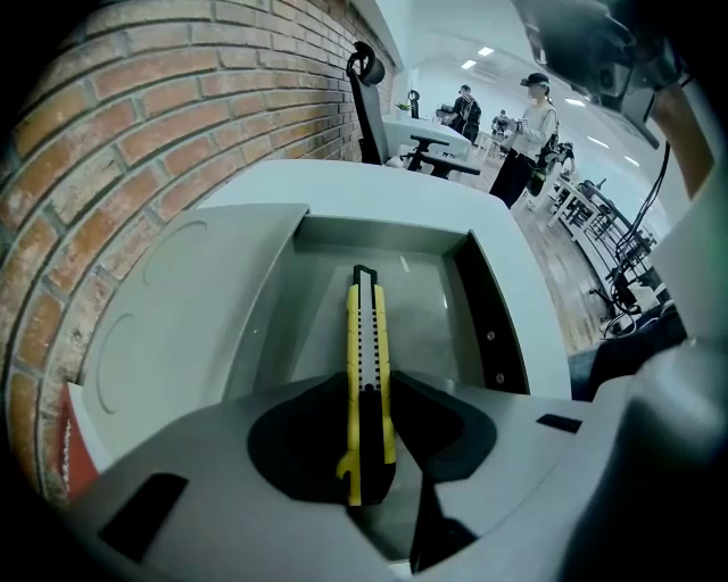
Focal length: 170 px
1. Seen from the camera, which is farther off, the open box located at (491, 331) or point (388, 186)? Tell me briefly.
My answer is point (388, 186).
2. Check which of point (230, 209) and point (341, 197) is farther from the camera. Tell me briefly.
The more distant is point (341, 197).
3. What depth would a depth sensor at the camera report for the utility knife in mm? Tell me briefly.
Roughly 110 mm.
